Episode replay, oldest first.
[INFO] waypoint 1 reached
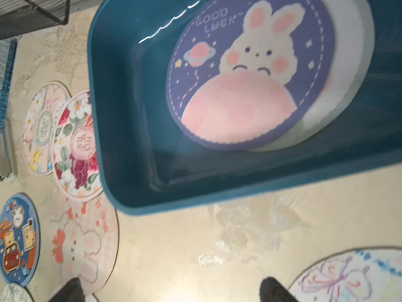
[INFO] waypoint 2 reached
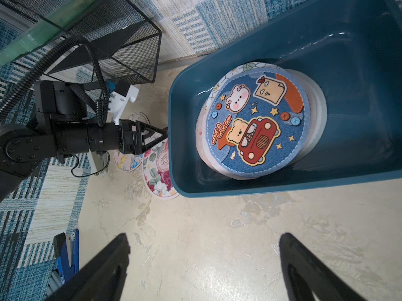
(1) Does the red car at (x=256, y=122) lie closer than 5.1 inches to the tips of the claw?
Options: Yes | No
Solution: No
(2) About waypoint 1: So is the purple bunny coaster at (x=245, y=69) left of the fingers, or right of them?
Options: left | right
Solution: right
